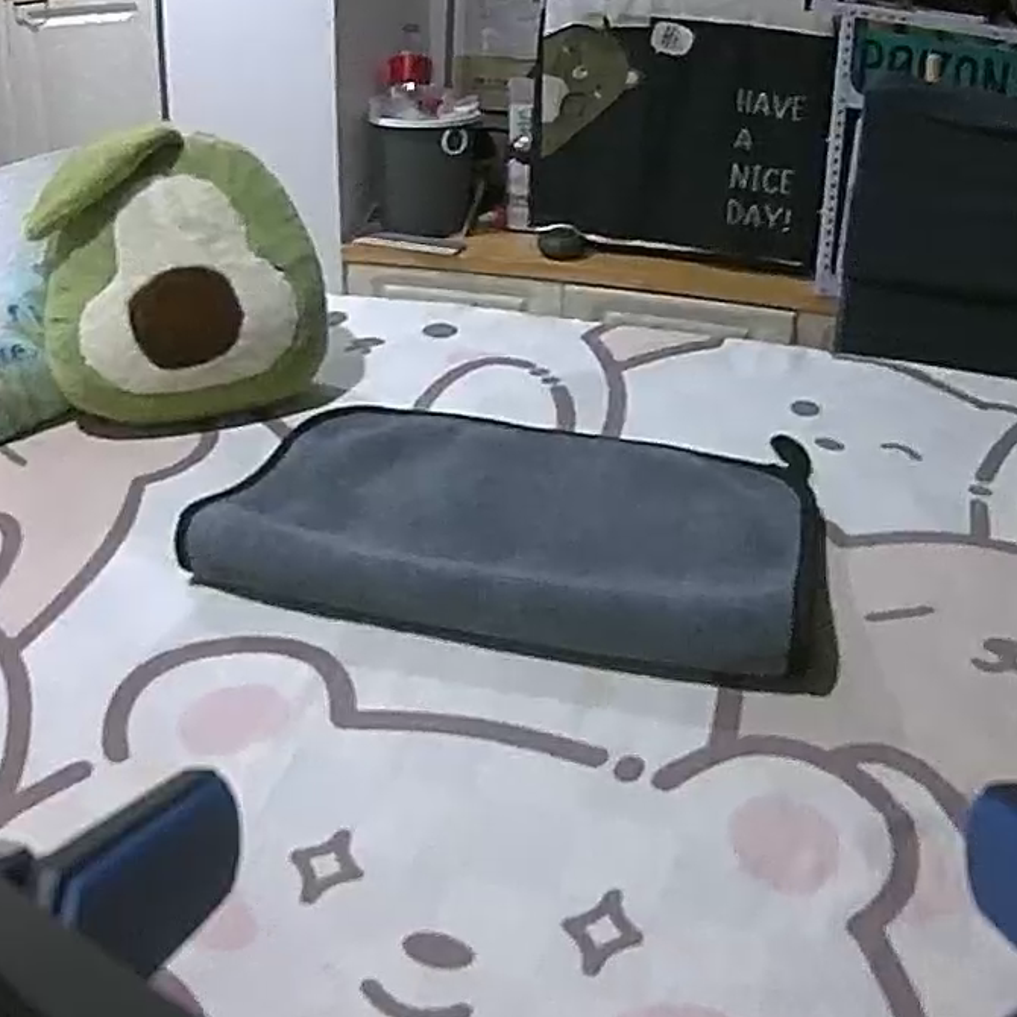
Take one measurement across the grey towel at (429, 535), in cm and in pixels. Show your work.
Physical size ≈ 30.7 cm
Edge pixels: (182, 518), (821, 563)
Size in the image = √((821 − 182)² + (563 − 518)²) = 641 px
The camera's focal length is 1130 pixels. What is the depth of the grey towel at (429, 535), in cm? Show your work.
Distance = focal length × physical size / size in the image = 1130 × 30.7 / 641 = 54.1 cm
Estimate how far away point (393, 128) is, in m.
2.29
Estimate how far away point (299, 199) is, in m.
2.35
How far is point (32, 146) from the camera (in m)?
2.41
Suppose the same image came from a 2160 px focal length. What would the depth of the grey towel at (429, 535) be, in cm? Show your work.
Distance = focal length × physical size / size in the image = 2160 × 30.7 / 641 = 103.5 cm
